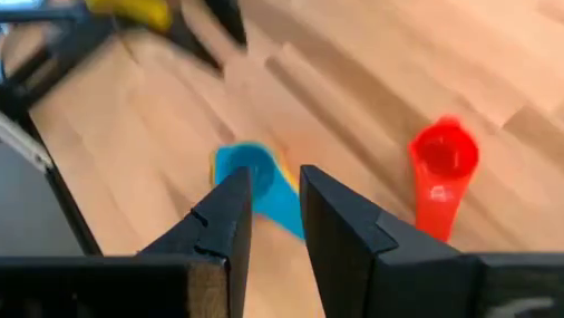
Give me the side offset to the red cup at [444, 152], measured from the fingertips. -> Best guess: 19.7 centimeters to the right.
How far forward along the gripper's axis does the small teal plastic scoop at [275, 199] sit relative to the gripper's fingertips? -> Still 21.3 centimeters.
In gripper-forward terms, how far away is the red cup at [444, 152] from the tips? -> Approx. 24.0 centimeters.
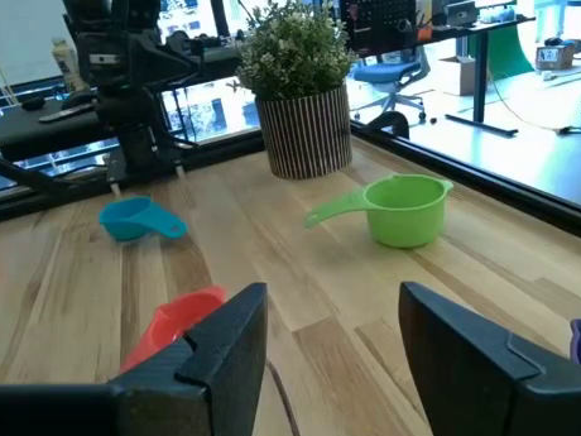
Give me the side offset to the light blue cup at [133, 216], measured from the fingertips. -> Best guess: 21.2 centimeters to the left.
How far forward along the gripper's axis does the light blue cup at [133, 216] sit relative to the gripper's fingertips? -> Still 36.9 centimeters.
